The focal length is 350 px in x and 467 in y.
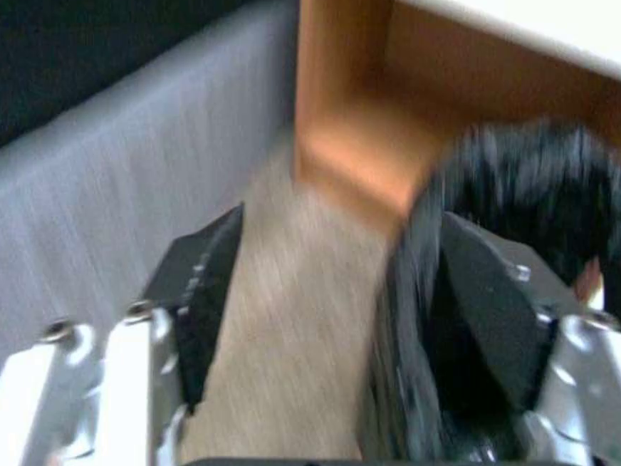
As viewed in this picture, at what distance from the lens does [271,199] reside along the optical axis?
605mm

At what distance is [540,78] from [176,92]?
619 mm

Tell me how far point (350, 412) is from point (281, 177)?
13.27 inches

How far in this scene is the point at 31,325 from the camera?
33.8cm

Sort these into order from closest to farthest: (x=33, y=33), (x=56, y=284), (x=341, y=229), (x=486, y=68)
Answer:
(x=33, y=33) < (x=56, y=284) < (x=341, y=229) < (x=486, y=68)

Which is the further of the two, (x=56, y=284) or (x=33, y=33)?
(x=56, y=284)

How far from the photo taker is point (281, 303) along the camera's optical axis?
495mm

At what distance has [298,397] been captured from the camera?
42.6cm

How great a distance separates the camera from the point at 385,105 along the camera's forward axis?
2.213 feet

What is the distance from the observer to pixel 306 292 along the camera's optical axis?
51.0 cm

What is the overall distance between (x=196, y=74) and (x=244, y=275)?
216 millimetres

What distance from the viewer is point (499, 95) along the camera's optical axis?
2.214 ft

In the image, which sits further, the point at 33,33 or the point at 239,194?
the point at 239,194

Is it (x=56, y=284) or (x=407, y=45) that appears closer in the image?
(x=56, y=284)

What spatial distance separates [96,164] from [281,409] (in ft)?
0.93

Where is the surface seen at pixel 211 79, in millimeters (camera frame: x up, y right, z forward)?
(152, -131, 460)

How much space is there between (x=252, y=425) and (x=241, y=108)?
0.34 metres

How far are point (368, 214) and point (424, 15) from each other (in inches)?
13.63

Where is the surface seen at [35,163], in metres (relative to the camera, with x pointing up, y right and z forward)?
(0.047, -0.250, 0.318)

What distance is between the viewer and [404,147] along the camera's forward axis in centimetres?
60.1

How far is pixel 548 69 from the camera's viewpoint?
609 millimetres

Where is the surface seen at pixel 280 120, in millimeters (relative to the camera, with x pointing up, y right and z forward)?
(158, -55, 656)

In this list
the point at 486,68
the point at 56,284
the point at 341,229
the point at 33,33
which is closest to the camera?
the point at 33,33
